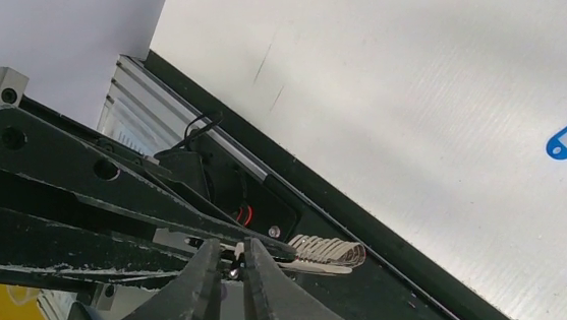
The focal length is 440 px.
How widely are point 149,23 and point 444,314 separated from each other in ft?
1.870

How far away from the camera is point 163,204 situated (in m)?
0.162

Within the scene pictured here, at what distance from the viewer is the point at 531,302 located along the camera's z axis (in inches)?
14.48

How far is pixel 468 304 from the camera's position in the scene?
0.399m

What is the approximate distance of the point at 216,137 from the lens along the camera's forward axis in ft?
1.831

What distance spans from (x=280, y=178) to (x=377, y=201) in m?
0.122

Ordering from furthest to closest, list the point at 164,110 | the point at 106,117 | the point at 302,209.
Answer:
1. the point at 106,117
2. the point at 164,110
3. the point at 302,209

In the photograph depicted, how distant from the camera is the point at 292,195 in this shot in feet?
1.646

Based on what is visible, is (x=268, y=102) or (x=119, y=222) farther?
(x=268, y=102)

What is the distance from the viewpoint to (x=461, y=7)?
402mm

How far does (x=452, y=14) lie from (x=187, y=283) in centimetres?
38.4

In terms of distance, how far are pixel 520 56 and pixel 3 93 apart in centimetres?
37.1

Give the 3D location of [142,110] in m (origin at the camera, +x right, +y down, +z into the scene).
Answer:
(-0.215, -0.076, 0.652)

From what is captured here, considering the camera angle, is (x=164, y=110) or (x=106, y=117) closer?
(x=164, y=110)

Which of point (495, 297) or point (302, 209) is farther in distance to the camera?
point (302, 209)

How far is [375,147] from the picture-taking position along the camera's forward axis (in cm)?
44.4

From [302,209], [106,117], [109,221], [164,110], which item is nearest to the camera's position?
[109,221]

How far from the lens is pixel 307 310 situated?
82 millimetres

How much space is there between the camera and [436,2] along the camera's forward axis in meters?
0.414

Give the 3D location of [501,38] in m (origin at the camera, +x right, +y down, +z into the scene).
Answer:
(0.175, -0.098, 0.384)

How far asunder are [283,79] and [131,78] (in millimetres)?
287

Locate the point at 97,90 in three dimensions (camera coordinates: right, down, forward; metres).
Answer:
(-0.300, -0.112, 0.685)

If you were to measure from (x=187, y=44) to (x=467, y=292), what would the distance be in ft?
1.460
